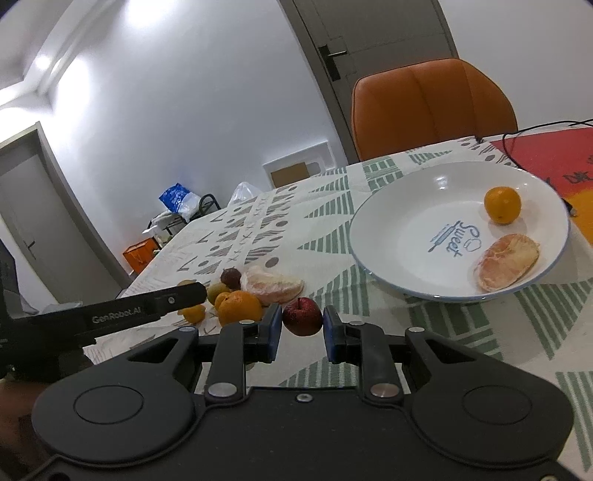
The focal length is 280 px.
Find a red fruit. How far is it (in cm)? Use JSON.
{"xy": [301, 316], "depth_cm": 12.6}
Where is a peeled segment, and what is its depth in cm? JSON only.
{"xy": [511, 256], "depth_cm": 16.0}
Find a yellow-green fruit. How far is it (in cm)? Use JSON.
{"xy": [215, 289], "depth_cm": 29.3}
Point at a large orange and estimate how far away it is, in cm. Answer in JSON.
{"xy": [501, 201], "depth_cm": 19.6}
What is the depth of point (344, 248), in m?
0.295
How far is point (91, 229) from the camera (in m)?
2.075
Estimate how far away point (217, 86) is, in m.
1.499
